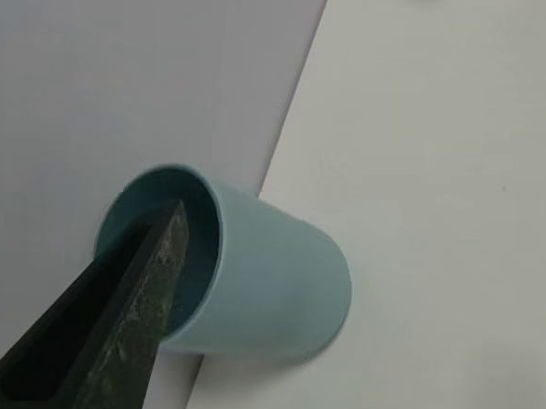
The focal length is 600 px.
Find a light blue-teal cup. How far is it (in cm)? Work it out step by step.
Location: (273, 285)
Edges: (190, 353), (254, 195)
Span in the image = √((254 − 190)² + (353 − 195)²) = 170 px
Physical span ≈ 6.8 cm
Depth = focal length × physical span ÷ span in the image = 600 × 6.8 ÷ 170 = 24.0 cm
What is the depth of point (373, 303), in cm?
30.6
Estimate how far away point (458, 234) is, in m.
0.29
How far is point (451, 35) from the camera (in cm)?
32.2
